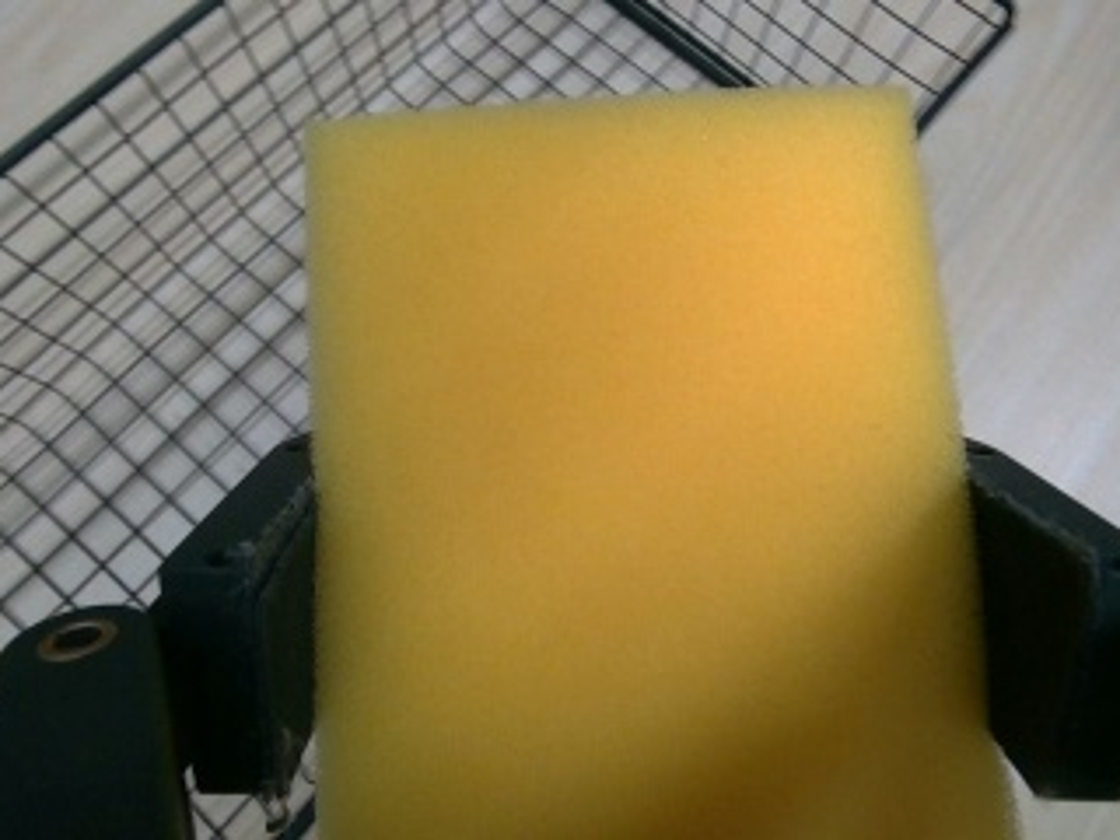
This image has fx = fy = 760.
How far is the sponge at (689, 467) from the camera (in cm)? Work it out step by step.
True size ≈ 6.4 cm
Edge pixels: (316, 473), (964, 464)
Apparent size = √((964 - 316)² + (473 - 464)²) = 648 px
Depth = focal length · true size / apparent size = 760 · 6.4 / 648 = 7.5 cm
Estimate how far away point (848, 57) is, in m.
0.268
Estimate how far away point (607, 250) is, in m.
0.071
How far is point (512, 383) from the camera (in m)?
0.071
